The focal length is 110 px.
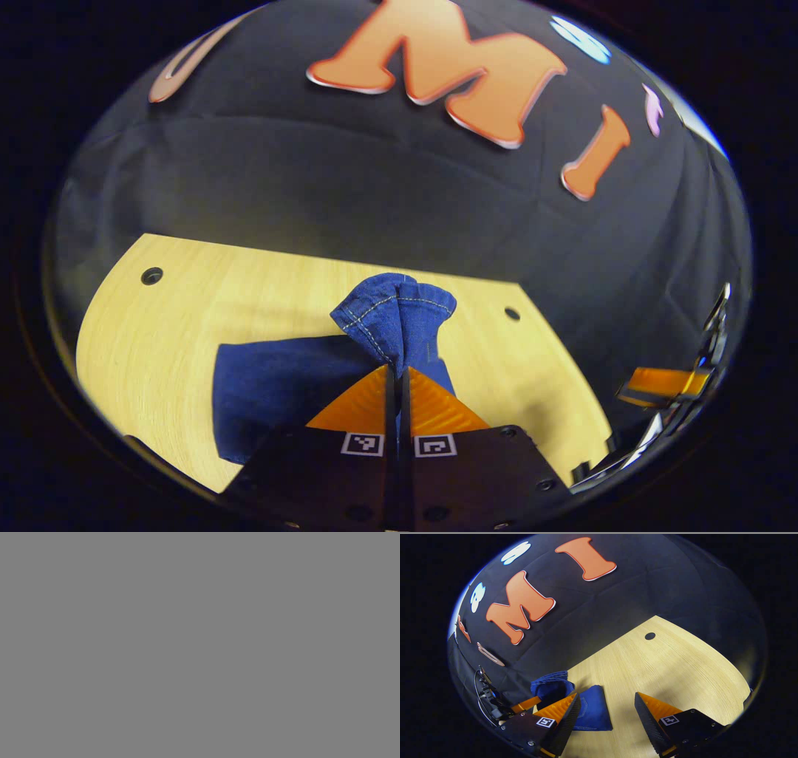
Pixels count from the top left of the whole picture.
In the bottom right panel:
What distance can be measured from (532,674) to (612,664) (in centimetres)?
61.6

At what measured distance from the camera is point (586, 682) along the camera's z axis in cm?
51.0

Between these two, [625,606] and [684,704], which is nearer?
[684,704]

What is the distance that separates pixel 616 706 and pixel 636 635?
39.5 cm

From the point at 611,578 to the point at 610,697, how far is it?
56.9 cm

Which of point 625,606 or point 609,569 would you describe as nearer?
point 609,569

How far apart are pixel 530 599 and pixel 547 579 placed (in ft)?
0.416

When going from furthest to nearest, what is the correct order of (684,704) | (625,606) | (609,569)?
1. (625,606)
2. (609,569)
3. (684,704)

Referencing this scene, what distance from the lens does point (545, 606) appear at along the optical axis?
0.416 meters

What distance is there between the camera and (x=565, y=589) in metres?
0.391

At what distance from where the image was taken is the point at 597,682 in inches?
18.16

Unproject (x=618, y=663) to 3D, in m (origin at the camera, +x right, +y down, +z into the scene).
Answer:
(0.086, 0.091, 0.469)

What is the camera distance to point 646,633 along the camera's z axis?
0.495m

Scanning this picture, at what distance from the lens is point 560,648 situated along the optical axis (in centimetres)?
58.3

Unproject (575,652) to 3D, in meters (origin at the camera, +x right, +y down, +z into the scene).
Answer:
(-0.139, 0.041, 0.622)

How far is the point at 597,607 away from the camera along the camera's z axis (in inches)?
18.70

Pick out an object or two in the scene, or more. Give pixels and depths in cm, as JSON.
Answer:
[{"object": "folded jeans", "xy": [593, 709], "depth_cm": 31.3}]

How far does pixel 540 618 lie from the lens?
1.471 ft
